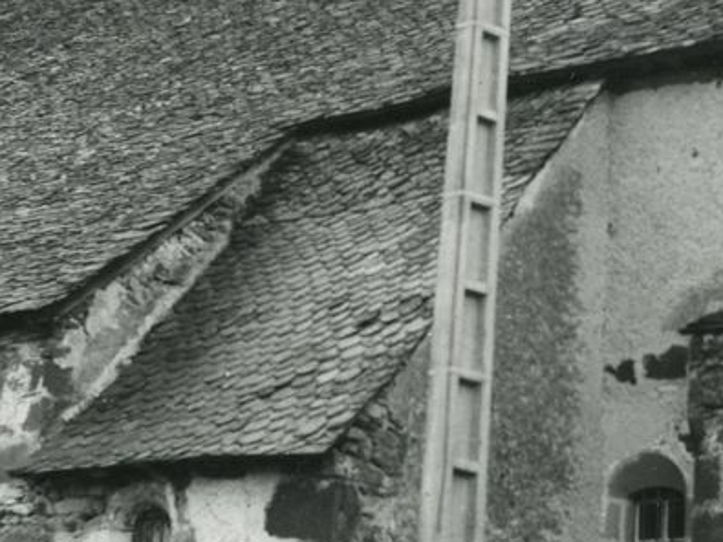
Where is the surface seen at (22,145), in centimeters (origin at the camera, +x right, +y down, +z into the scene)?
(-304, -112, 2014)

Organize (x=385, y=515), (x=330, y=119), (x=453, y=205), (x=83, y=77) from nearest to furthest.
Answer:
(x=453, y=205) < (x=385, y=515) < (x=330, y=119) < (x=83, y=77)

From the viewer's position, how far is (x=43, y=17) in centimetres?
2370

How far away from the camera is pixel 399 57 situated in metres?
18.4

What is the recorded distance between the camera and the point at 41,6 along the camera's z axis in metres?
24.1

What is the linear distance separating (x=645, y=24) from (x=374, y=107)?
2.25m

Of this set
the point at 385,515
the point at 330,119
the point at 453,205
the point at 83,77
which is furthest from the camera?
the point at 83,77

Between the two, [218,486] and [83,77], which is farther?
[83,77]

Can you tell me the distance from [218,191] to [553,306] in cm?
290

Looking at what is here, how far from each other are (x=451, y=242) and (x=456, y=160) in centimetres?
43

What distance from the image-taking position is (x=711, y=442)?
15252 mm

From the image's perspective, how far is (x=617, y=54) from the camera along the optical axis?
54.0 ft

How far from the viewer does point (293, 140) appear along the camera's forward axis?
18063 mm

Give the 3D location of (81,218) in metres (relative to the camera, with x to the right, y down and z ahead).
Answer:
(-2.21, -0.41, 17.71)

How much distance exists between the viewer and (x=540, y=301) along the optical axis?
15.9 meters

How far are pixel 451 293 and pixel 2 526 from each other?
249 inches

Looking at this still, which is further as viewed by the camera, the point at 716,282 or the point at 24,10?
the point at 24,10

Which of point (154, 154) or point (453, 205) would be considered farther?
point (154, 154)

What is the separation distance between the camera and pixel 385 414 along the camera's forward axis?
1406 cm

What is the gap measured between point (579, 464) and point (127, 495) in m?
3.32

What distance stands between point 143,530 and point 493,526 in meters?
2.38

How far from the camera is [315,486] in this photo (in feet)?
45.2

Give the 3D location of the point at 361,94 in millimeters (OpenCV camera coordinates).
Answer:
(2, -1425, 17985)
